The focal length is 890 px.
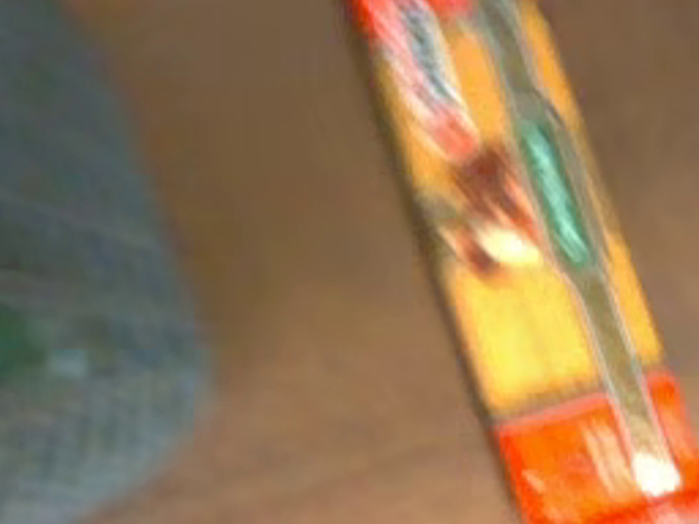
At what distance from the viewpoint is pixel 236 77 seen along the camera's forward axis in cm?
46.4

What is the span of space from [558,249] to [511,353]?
51 mm

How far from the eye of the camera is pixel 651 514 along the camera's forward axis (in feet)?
1.235

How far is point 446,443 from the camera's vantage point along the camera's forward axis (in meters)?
0.425

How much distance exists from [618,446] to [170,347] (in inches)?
8.32

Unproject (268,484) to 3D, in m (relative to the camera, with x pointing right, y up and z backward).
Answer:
(-0.037, -0.109, -0.444)

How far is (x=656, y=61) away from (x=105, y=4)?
0.276 m

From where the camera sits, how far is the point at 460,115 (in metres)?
0.405

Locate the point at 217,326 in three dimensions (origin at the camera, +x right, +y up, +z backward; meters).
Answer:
(-0.062, -0.032, -0.456)

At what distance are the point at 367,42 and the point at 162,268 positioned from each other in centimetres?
14.8

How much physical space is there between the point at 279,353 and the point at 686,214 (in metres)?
0.209

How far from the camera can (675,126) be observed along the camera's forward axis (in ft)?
1.348

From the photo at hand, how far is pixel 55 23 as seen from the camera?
47.8cm

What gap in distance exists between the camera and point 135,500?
18.09 inches

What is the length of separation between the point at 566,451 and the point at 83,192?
246 mm

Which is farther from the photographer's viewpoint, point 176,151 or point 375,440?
point 176,151

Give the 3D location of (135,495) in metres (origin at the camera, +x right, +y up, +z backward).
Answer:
(-0.102, -0.116, -0.460)

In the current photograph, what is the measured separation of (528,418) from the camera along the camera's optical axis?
390 mm

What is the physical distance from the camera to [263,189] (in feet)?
1.497

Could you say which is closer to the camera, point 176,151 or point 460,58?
point 460,58
